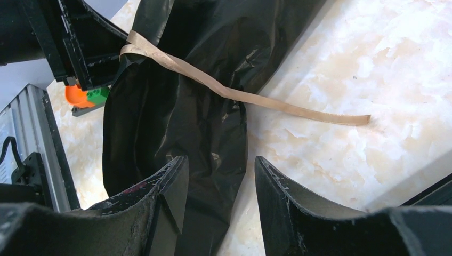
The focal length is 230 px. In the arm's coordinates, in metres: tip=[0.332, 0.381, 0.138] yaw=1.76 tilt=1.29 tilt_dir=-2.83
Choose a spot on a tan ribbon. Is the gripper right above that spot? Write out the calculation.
Tan ribbon: at (142, 47)
Spot straight below the gripper: (264, 188)
Gap right in the image ≈ -0.068 m
Gap up in the image ≈ 0.104 m
Image right, in the arm's axes = (cos(yaw), sin(yaw)) = (cos(1.76), sin(1.76)) = (-0.188, 0.982)
Image up, in the arm's axes = (-sin(yaw), cos(yaw)) = (-0.982, -0.188)
Move = gap right · image right + gap up · image up = -0.068 · (-0.188, 0.982) + 0.104 · (-0.982, -0.188) = (-0.089, -0.086) m
Target = tip + move = (0.332, 0.381) + (-0.089, -0.086) = (0.243, 0.295) m
Length of the move = √((-0.089)² + (-0.086)²) = 0.124 m
Lined up (within 0.02 m)? 0.124 ≥ 0.02, so no
